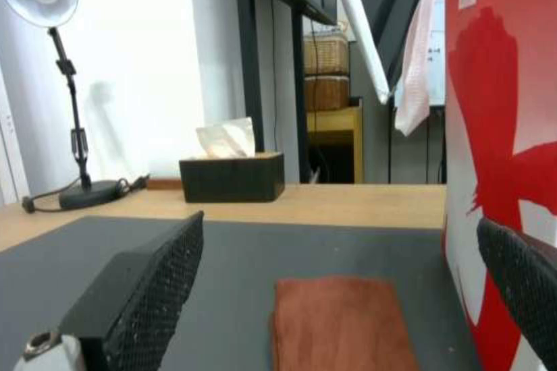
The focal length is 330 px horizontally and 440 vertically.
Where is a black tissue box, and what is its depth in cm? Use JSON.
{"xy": [228, 179], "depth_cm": 76.1}
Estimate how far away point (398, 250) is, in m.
0.486
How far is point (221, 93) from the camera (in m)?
0.990
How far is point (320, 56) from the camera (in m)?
2.250
